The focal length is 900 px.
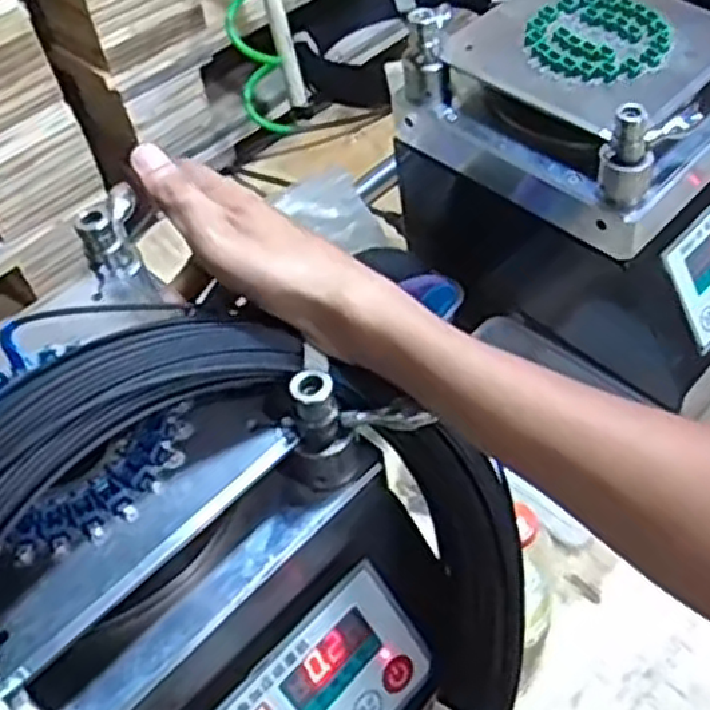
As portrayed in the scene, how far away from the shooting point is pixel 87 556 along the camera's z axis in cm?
41.6

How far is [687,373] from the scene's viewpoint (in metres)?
0.640

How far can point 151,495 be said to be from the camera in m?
0.432

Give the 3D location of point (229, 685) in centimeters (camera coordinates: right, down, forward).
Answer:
(-5.7, 15.5, 45.9)

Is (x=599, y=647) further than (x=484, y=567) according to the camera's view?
Yes

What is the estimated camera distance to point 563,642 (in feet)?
2.097

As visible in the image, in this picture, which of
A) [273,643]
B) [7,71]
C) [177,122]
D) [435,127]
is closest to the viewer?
[273,643]

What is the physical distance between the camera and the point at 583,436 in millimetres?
383

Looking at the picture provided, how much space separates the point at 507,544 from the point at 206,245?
0.737 feet

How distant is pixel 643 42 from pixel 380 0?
65.7 cm

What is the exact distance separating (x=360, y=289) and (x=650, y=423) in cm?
14.3

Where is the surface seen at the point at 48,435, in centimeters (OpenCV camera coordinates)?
(-12.3, 3.1, 39.8)

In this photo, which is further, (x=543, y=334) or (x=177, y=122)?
(x=177, y=122)

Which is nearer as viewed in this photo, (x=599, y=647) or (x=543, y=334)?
(x=599, y=647)

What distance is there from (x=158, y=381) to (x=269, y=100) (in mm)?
777

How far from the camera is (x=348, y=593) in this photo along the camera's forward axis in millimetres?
492

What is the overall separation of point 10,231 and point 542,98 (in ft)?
2.095

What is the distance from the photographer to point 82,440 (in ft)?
1.323

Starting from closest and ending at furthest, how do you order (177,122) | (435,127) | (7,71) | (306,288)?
1. (306,288)
2. (435,127)
3. (7,71)
4. (177,122)

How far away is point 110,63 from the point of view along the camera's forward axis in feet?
3.107

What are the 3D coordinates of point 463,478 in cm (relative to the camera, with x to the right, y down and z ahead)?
(5.9, 6.5, 48.6)

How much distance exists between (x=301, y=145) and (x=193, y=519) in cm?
68.1

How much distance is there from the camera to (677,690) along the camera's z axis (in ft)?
1.988
